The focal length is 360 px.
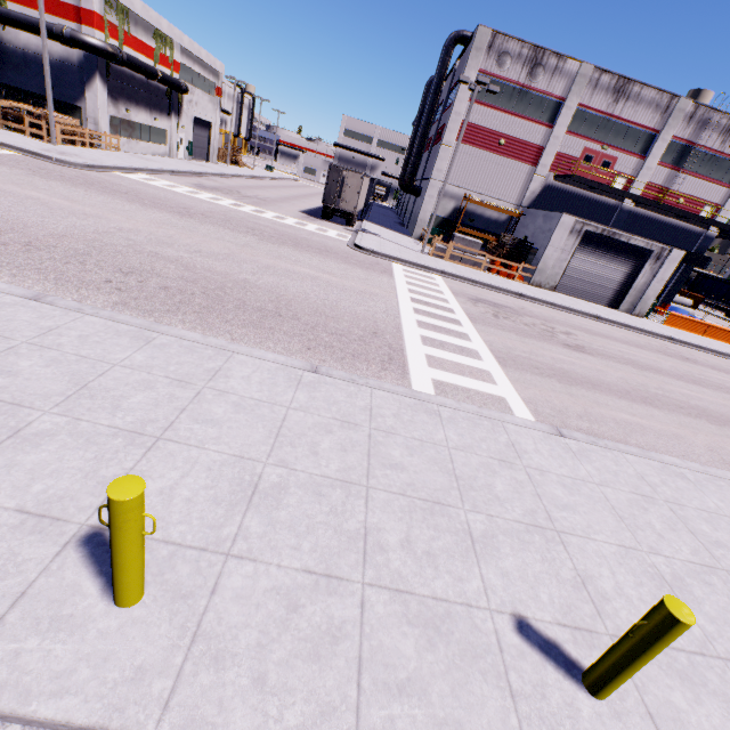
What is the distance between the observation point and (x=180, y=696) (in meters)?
2.46

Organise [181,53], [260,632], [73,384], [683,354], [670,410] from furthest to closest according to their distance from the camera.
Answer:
[181,53]
[683,354]
[670,410]
[73,384]
[260,632]

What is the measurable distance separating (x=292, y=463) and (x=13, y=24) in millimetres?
39428

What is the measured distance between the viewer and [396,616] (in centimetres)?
331

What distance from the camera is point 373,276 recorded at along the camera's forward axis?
16250mm

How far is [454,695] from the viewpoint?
9.50ft

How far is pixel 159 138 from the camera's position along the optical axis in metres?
36.6

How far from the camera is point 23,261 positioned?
816 cm

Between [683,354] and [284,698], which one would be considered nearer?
[284,698]

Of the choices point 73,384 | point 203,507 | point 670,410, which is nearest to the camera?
point 203,507

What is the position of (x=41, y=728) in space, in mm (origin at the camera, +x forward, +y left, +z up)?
(2275, 2016, -2265)

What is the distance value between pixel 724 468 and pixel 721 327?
25699 millimetres

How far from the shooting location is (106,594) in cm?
286

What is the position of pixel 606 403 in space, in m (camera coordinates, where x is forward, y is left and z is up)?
(10.25, -6.77, -1.07)

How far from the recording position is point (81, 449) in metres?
3.96

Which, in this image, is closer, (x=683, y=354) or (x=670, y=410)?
(x=670, y=410)

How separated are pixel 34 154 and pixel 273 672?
27203 mm

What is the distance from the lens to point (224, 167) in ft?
153

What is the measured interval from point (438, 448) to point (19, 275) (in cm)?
909

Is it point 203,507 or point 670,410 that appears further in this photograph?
point 670,410

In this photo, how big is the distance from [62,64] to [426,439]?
39.3 metres

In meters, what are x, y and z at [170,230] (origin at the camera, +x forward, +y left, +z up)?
(13.78, 7.34, 5.06)

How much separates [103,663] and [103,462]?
1982 mm
